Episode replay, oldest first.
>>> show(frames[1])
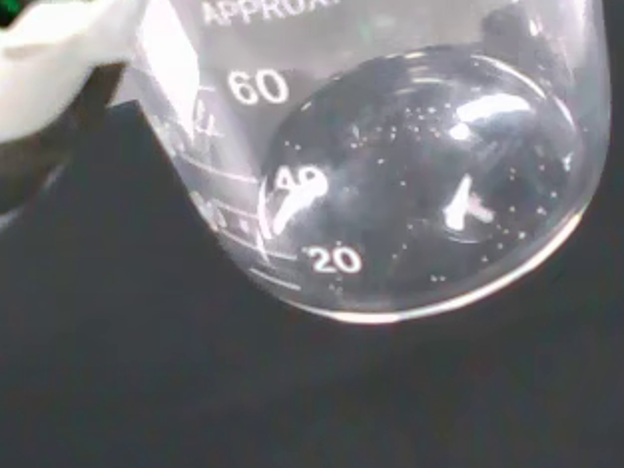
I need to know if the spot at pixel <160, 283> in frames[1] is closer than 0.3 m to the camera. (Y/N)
N

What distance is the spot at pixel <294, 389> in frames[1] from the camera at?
0.584 m

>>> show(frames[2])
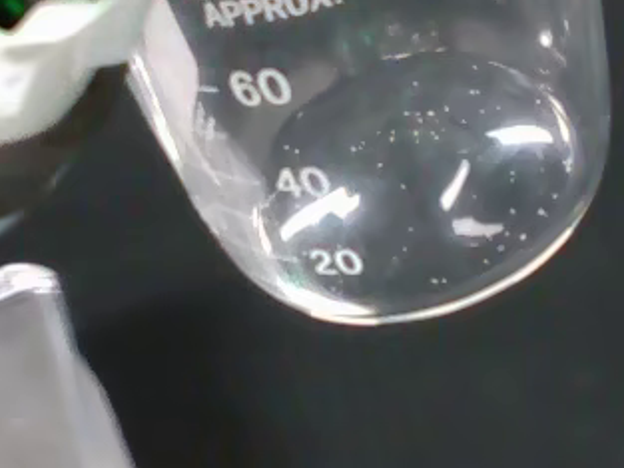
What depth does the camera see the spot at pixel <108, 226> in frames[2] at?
0.554 m

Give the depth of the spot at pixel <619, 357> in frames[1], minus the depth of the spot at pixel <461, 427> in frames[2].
0.129 m

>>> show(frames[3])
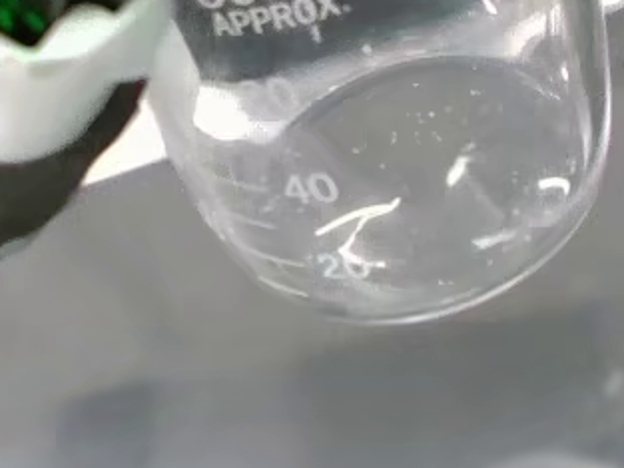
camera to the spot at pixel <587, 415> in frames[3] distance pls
0.265 m

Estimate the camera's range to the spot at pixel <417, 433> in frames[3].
0.274 m

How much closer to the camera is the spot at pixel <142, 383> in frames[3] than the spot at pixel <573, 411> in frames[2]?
0.119 m

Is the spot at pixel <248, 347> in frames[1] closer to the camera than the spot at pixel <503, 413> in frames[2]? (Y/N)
N

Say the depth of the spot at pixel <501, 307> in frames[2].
0.463 m

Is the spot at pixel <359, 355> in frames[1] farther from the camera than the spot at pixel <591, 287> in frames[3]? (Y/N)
Y

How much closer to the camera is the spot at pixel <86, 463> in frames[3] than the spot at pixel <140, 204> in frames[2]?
0.265 m

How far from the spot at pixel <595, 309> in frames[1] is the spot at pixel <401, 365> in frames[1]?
0.097 m

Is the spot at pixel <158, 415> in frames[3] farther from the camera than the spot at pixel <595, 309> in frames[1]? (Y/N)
N

